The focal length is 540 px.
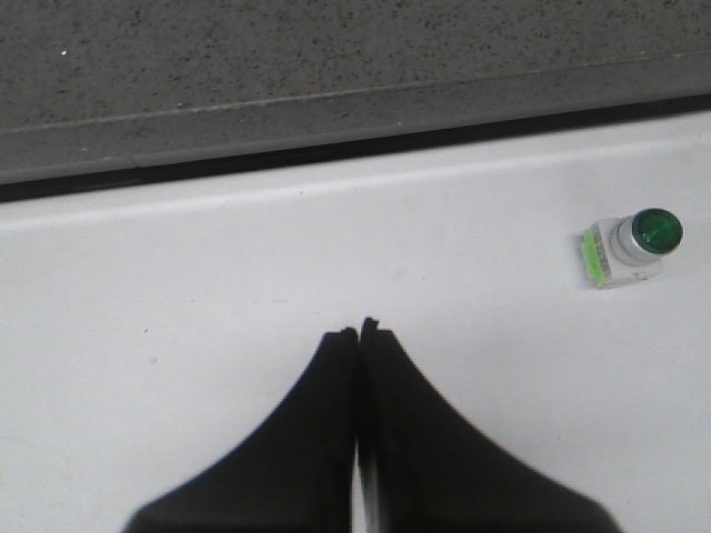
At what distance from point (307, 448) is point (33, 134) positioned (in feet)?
0.881

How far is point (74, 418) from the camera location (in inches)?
12.81

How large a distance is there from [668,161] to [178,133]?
32.4cm

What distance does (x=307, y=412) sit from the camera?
0.085m

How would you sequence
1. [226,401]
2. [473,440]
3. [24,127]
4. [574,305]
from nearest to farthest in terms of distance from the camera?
[473,440] < [24,127] < [226,401] < [574,305]

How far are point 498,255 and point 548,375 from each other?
8.1 centimetres

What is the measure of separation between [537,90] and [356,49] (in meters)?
0.105

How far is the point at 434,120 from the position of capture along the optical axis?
0.325 m

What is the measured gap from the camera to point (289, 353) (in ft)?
1.116

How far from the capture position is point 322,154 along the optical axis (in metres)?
0.379

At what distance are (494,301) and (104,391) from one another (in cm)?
24.7

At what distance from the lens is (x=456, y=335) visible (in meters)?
0.346

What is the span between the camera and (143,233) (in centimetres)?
35.9

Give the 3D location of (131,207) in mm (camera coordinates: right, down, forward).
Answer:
(-150, -23, 364)

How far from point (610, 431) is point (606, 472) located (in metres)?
0.024

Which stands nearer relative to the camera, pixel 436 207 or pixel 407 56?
pixel 407 56

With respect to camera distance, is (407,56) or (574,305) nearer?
(407,56)

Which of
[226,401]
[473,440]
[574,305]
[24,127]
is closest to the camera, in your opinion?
[473,440]

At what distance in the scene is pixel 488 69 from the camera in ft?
0.955

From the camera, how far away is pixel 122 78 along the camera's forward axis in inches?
11.13

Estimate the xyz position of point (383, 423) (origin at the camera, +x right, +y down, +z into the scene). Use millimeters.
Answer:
(4, 27, 81)

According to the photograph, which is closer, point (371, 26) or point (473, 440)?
point (473, 440)

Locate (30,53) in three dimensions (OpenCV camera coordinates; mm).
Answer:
(-169, -98, 285)
